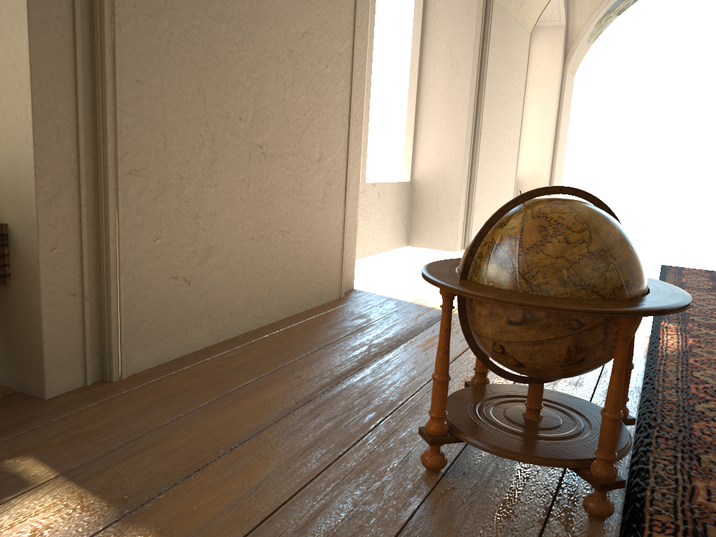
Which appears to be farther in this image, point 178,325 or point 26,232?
point 178,325

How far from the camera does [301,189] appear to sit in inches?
227

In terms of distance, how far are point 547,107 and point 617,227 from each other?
50.6 feet

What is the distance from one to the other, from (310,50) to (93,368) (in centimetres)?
331

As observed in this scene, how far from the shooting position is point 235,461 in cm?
310

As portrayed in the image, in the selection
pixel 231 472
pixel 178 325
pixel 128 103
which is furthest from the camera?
pixel 178 325

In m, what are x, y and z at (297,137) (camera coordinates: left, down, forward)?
(0.54, -1.29, 5.57)

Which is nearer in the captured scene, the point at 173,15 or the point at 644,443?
the point at 644,443

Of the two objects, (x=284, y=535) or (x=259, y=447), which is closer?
(x=284, y=535)

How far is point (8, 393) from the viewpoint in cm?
375

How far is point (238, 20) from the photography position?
4.64 m

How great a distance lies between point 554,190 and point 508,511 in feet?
4.97

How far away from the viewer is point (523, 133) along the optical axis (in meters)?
17.4

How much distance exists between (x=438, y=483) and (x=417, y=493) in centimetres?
15

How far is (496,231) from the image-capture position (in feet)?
9.57

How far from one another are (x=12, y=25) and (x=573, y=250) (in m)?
3.12

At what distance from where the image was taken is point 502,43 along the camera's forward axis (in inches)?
435

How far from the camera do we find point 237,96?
4.75 m

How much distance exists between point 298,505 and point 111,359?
190cm

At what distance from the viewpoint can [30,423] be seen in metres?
3.38

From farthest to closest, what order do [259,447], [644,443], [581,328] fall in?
[644,443], [259,447], [581,328]

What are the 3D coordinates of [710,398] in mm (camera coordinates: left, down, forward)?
(-2427, 809, 4273)

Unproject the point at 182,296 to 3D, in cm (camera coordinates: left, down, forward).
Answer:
(128, 11, 450)
